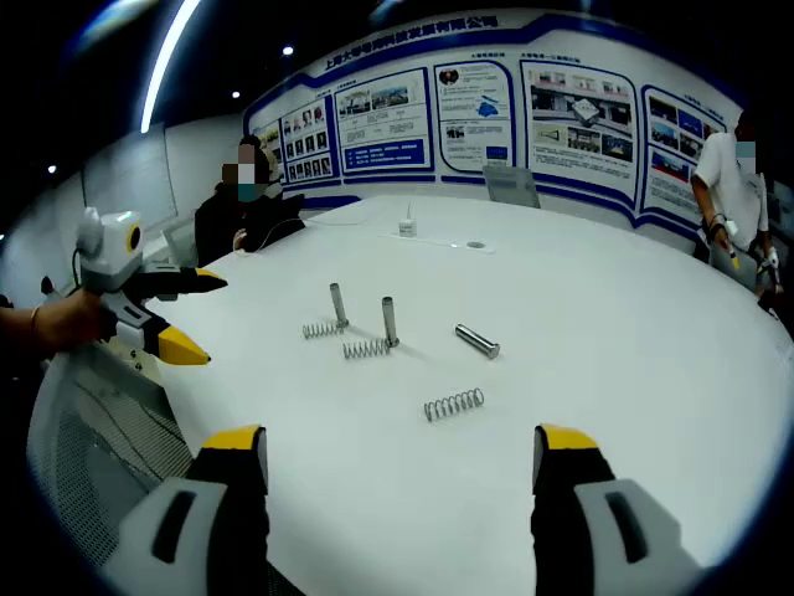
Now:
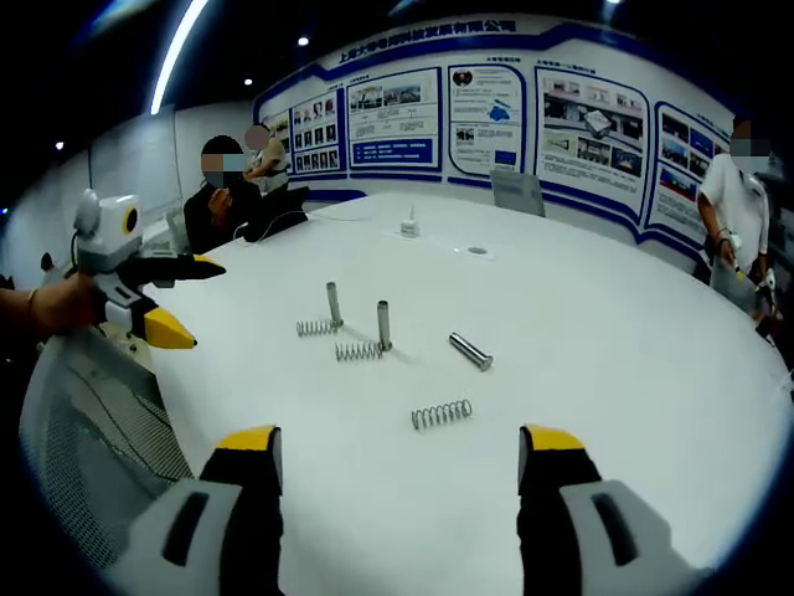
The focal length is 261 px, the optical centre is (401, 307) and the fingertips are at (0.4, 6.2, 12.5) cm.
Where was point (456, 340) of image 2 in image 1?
[462, 331]
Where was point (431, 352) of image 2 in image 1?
[437, 344]
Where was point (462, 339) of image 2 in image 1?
[468, 330]
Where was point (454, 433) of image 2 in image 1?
[466, 424]
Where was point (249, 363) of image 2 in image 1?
[256, 368]
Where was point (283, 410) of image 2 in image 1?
[287, 412]
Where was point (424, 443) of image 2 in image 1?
[434, 437]
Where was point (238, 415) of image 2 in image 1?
[243, 419]
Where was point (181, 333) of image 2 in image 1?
[194, 350]
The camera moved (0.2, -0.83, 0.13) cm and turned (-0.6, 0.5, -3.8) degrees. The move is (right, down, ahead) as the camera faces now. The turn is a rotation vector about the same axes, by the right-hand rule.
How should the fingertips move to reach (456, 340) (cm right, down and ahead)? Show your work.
In image 1: (462, 331)
Lens distortion: small
Corrected for the turn = (462, 331) rotated by (0.6, -0.5, 3.8) degrees = (458, 332)
Disparity in y = 332 - 340 = -8 px, too small to triangulate
Depth ~ 29.1 cm
Right of the camera = (x - centre x) * depth / focal length = (456 - 401) * 29.1 / 261 = 6.1 cm
Down from the camera = (y - centre y) * depth / focal length = (340 - 307) * 29.1 / 261 = 3.7 cm
From the fingertips = (right, down, depth) - fingertips = (6.1, 3.7, 29.1) - (0.4, 6.2, 12.5) = (5.7, -2.5, 16.6) cm
Between the fingers? no
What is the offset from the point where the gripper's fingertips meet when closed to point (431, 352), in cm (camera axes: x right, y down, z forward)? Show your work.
In image 1: (437, 344)
Lens distortion: small
Corrected for the turn = (437, 344) rotated by (0.6, -0.5, 3.8) degrees = (432, 343)
Disparity in y = 343 - 352 = -9 px, too small to triangulate
Depth ~ 28.7 cm
Right of the camera = (x - centre x) * depth / focal length = (431 - 401) * 28.7 / 261 = 3.3 cm
Down from the camera = (y - centre y) * depth / focal length = (352 - 307) * 28.7 / 261 = 4.9 cm
From the fingertips = (right, down, depth) - fingertips = (3.3, 4.9, 28.7) - (0.4, 6.2, 12.5) = (2.9, -1.3, 16.2) cm
Between the fingers? no
